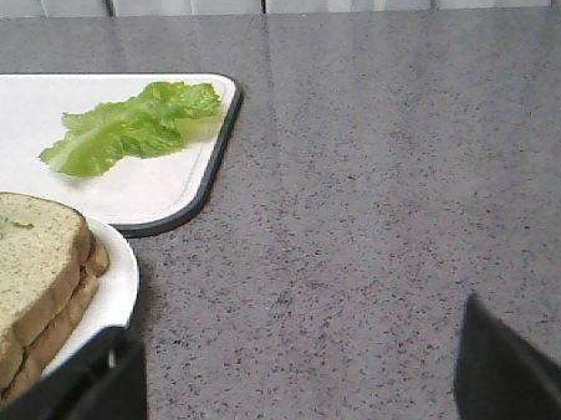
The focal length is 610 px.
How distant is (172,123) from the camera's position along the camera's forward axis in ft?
1.584

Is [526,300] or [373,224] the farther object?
[373,224]

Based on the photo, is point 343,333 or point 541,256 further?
point 541,256

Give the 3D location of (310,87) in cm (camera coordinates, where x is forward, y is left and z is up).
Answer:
(58.2, -2.9, 11.7)

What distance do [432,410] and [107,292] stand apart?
0.192m

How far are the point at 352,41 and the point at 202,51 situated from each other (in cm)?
16.4

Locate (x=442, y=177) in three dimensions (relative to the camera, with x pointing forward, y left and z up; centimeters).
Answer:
(45.0, -11.9, 2.4)

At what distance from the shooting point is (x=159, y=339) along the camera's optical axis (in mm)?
342

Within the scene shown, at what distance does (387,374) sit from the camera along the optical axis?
314 millimetres

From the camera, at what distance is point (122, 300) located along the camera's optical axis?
348 mm

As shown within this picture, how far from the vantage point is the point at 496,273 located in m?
0.366

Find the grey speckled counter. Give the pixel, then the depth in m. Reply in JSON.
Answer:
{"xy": [424, 160], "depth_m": 0.469}

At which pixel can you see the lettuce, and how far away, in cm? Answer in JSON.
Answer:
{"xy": [133, 127], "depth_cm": 48.9}

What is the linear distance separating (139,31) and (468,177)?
448mm

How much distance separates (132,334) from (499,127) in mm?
334

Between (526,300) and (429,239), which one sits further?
(429,239)

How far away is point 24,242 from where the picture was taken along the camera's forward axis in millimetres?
351

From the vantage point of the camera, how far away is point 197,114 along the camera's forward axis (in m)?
0.493

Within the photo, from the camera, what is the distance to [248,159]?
48.7 centimetres

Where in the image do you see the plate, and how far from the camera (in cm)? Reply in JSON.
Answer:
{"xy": [116, 287], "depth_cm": 36.2}
